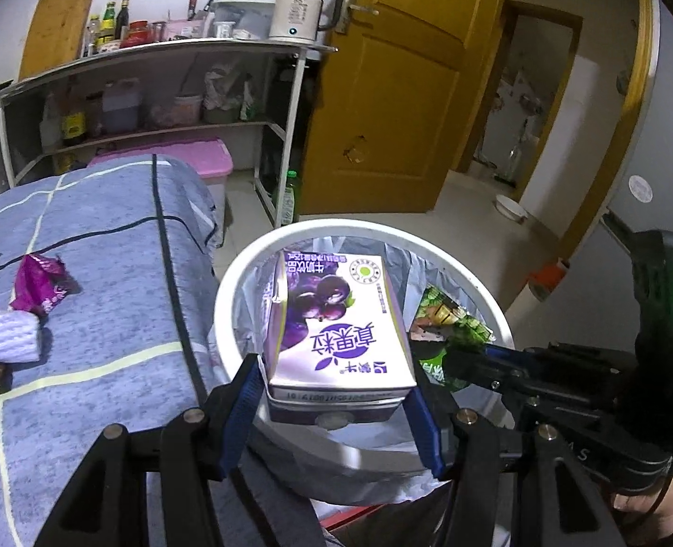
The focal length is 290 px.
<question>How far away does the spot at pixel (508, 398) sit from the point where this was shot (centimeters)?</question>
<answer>about 10.8 cm</answer>
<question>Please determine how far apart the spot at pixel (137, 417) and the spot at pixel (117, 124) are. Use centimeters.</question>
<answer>about 114.3 cm</answer>
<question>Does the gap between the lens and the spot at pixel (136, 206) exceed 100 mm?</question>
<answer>yes</answer>
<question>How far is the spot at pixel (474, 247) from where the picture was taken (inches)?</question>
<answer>about 56.0 in</answer>
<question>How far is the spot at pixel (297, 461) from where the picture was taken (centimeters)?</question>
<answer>about 13.4 cm</answer>
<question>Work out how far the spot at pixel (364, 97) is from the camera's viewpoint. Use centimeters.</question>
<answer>about 98.5 cm</answer>
